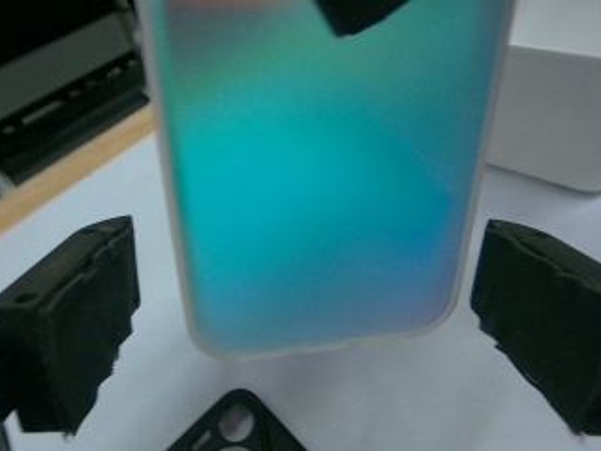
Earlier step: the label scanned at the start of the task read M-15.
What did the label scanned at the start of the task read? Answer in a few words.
It read M-15
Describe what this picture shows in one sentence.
Two dark gripper fingers are spread apart over a white surface, with a frosted blue-green rectangular object with rounded corners between them, a white box-like object at the upper right and a black piece with holes at the bottom.
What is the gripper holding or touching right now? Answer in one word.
Nothing
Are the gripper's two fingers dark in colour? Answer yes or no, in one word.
Yes
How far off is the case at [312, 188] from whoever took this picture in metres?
0.10 meters
